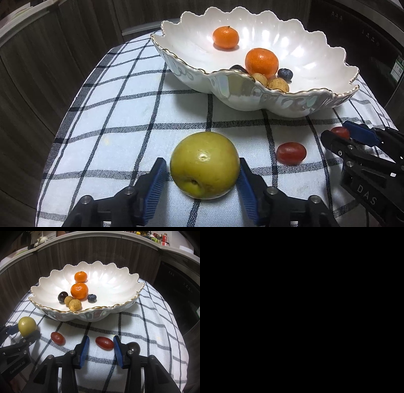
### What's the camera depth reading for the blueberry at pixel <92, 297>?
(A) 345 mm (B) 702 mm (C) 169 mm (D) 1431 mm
C

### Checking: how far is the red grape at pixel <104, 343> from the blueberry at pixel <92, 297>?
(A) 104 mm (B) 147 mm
A

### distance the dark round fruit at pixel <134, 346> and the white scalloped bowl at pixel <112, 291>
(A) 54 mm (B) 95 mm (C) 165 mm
C

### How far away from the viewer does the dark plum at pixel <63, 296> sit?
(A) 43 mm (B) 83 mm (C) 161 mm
C

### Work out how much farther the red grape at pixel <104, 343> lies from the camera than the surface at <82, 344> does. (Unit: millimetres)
20 mm

